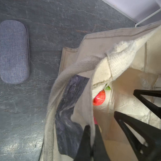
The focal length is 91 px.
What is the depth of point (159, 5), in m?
0.492
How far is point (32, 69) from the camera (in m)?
0.276
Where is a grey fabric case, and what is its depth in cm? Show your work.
Position in the image: (13, 51)
Opposite edges: (12, 20), (14, 84)
Span in pixels = sqrt((14 - 12)**2 + (84 - 20)**2) = 64 px
Real span ~ 15.9 cm
Distance = focal length * real span / span in pixels = 91 * 15.9 / 64 = 22.6 cm
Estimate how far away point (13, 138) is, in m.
0.242
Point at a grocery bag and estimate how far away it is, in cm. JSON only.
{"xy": [119, 65], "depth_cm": 8.6}
